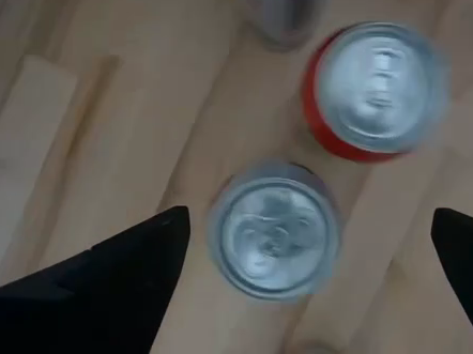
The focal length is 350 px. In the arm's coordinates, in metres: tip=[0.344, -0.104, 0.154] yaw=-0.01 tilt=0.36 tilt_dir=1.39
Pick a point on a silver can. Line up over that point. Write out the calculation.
Silver can: at (272, 235)
Spot straight below the gripper: (300, 210)
Offset right in the picture ≈ -0.013 m
Offset up in the picture ≈ -0.011 m
Picture right, in the arm's axes = (cos(yaw), sin(yaw)) = (cos(-0.01), sin(-0.01)) = (1.000, -0.010)
Picture up, in the arm's axes = (-sin(yaw), cos(yaw)) = (0.010, 1.000)
Move = offset right * picture right + offset up * picture up = -0.013 * (1.000, -0.010) + (-0.011) * (0.010, 1.000) = (-0.013, -0.011) m
New position = tip + move = (0.344, -0.104) + (-0.013, -0.011) = (0.331, -0.115) m
Length of the move = sqrt((-0.013)^2 + (-0.011)^2) = 0.017 m
Lined up before moving (within 0.02 m)? 0.017 < 0.02, so yes
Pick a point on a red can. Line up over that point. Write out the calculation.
Red can: at (377, 87)
Spot straight below the gripper: (300, 210)
Offset right in the picture ≈ 0.032 m
Offset up in the picture ≈ 0.053 m
Picture right, in the arm's axes = (cos(yaw), sin(yaw)) = (cos(-0.01), sin(-0.01)) = (1.000, -0.010)
Picture up, in the arm's axes = (-sin(yaw), cos(yaw)) = (0.010, 1.000)
Move = offset right * picture right + offset up * picture up = 0.032 * (1.000, -0.010) + 0.053 * (0.010, 1.000) = (0.033, 0.053) m
New position = tip + move = (0.344, -0.104) + (0.033, 0.053) = (0.377, -0.051) m
Length of the move = sqrt(0.033^2 + 0.053^2) = 0.062 m
Lined up before moving (within 0.02 m)? 0.062 >= 0.02, so no
